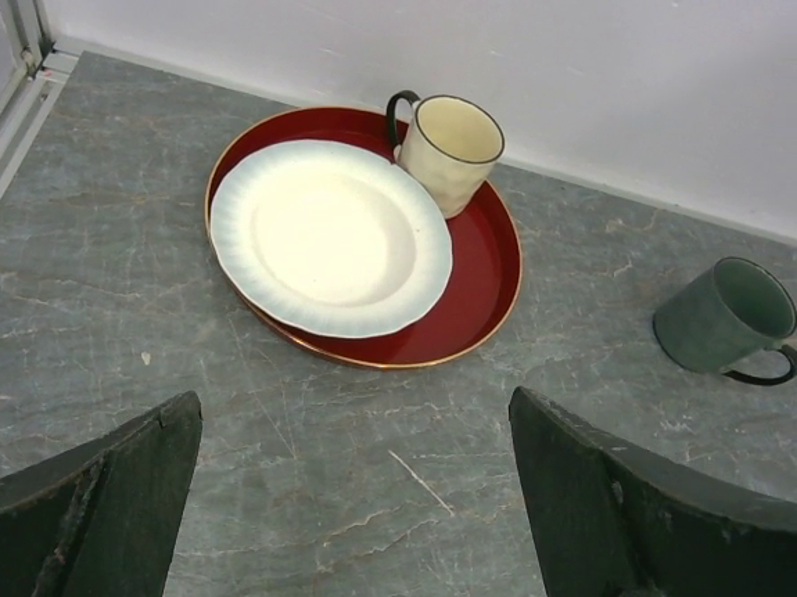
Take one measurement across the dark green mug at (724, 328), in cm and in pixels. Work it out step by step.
Physical size ≈ 11.8 cm
Endpoints: (724, 258), (724, 374)
Size in pixels = 374 − 258 = 116 px
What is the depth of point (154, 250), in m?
0.46
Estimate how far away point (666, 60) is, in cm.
55.4
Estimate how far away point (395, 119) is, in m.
0.57
